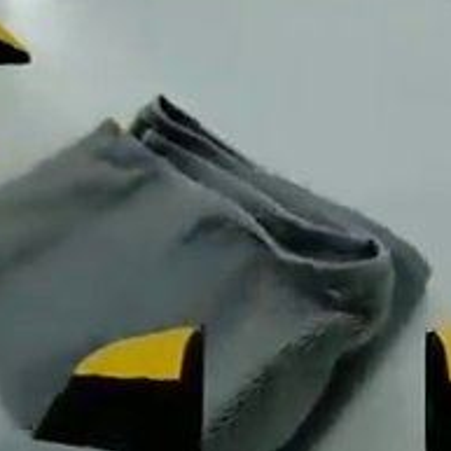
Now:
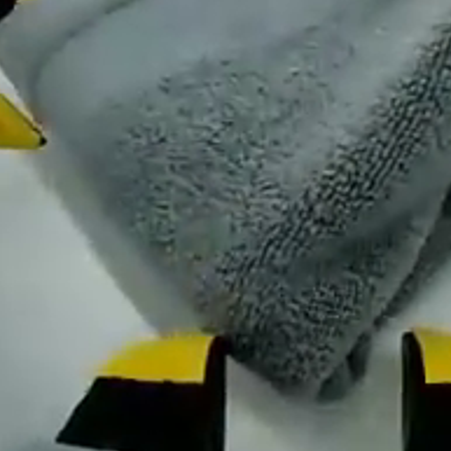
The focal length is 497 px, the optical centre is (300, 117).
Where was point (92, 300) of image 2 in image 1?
out of view
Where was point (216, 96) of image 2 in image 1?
hidden
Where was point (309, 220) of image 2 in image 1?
out of view
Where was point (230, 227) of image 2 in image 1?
out of view
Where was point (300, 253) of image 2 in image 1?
out of view
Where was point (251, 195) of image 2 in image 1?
out of view
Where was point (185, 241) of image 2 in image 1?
out of view
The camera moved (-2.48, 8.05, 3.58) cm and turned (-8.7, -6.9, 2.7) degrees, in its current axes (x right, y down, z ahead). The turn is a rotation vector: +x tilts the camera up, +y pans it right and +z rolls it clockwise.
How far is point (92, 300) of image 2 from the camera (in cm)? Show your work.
Match in image 1: out of view, so can't triangulate
Estimated depth ≈ 16.1 cm
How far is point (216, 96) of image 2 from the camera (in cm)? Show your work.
Match in image 1: hidden, so can't triangulate
Estimated depth ≈ 13.7 cm
